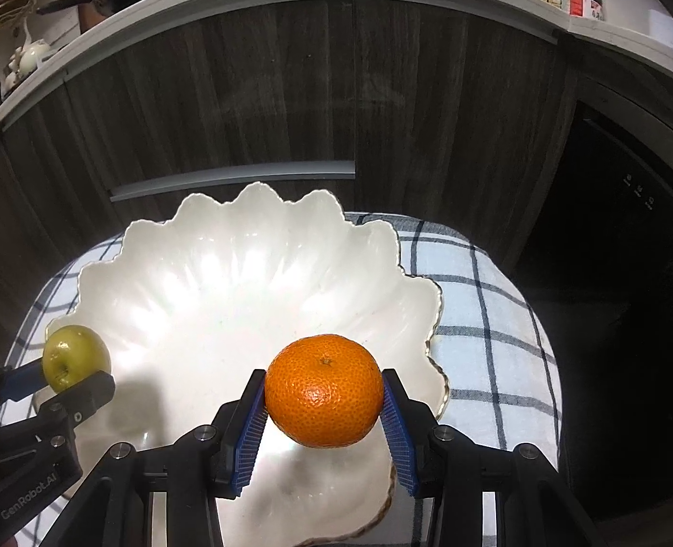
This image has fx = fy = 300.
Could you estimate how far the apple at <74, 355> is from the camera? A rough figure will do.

Approx. 11 centimetres

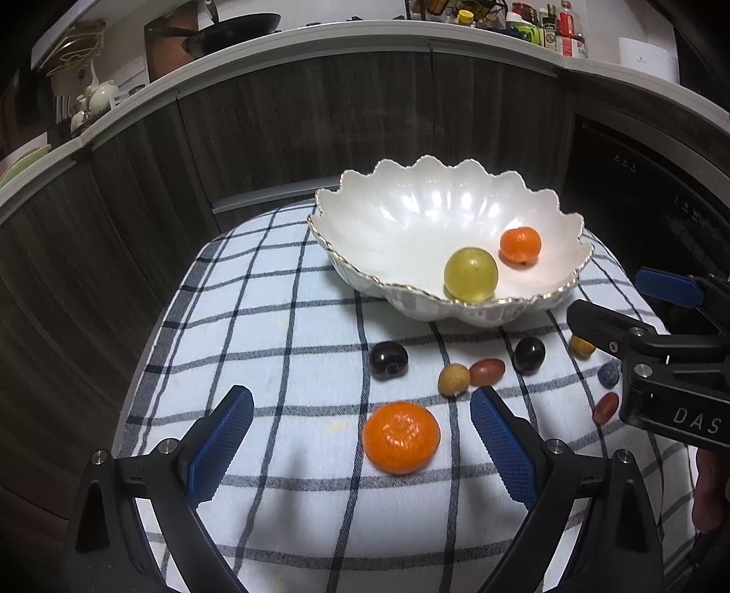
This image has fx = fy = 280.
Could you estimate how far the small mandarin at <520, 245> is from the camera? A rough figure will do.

Approx. 24 centimetres

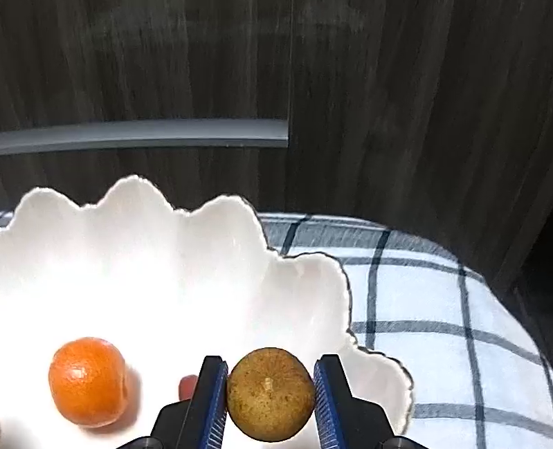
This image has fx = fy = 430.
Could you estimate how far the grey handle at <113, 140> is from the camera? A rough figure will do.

Approx. 53 centimetres

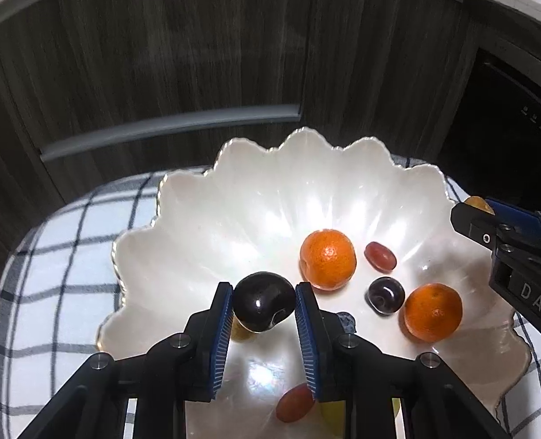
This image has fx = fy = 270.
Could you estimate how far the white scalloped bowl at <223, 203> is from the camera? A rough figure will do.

Approx. 21 centimetres

